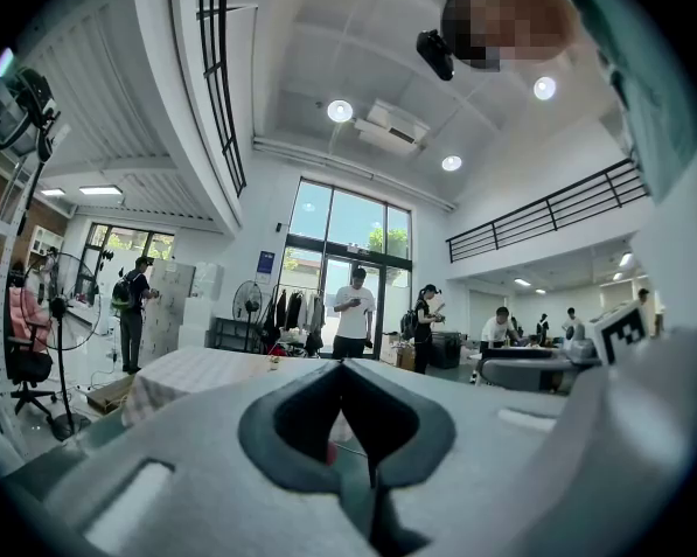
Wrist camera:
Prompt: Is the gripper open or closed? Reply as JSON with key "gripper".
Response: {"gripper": "closed"}

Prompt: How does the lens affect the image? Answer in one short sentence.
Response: The wide-angle fisheye lens curves the scene and darkens the corners.

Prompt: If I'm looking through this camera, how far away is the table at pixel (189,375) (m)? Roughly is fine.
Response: 0.5 m.

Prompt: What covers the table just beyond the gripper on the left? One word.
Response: Tablecloth

